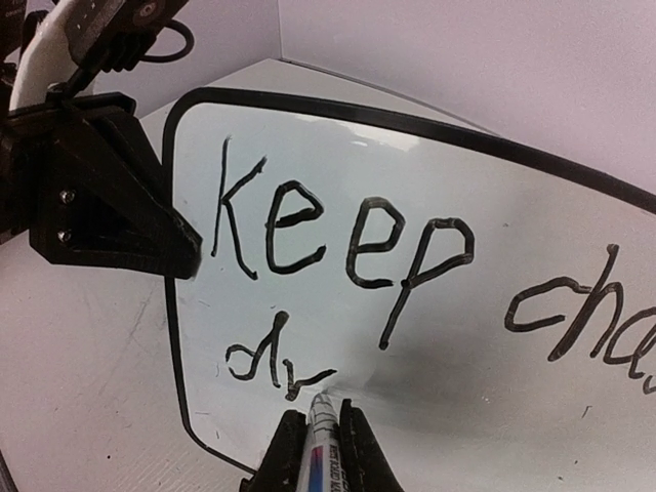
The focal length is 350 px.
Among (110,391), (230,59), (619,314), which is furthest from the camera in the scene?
(230,59)

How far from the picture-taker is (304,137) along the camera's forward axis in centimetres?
10.6

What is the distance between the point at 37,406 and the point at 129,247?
9.42 inches

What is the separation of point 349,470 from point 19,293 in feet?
1.38

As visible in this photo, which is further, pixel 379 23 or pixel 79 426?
pixel 379 23

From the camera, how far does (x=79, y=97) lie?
0.435 ft

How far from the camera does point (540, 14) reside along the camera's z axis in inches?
13.78

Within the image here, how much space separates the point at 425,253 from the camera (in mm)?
104

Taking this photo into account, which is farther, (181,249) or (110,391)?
(110,391)

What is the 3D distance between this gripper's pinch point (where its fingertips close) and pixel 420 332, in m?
0.04

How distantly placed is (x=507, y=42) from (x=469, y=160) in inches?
19.16

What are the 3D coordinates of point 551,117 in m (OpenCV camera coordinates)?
(0.351, -0.198, 0.431)

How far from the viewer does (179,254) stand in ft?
0.44

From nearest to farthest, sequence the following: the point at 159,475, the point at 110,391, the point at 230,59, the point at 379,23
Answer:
the point at 159,475, the point at 110,391, the point at 379,23, the point at 230,59

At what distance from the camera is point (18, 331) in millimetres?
272

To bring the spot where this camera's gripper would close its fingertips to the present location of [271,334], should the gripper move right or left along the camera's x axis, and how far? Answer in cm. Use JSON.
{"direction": "left", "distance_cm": 2.2}

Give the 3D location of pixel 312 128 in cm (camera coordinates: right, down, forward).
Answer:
(-0.2, -3.7, 10.4)

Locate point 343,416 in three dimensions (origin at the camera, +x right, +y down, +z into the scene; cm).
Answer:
(0.6, 4.5, 8.8)

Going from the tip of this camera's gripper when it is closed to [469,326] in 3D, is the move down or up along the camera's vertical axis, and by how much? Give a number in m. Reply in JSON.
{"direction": "up", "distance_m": 0.026}

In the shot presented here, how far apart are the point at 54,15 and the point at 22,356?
32.4 cm

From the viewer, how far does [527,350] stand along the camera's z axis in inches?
3.99

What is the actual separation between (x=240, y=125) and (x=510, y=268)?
3.85 inches

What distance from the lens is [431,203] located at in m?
0.10

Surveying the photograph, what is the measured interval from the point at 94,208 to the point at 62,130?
39 mm

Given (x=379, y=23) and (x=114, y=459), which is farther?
(x=379, y=23)

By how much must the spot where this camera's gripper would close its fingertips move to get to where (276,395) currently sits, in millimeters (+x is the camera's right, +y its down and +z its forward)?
(-22, 15, 56)

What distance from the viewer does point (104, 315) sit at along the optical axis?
11.38 inches
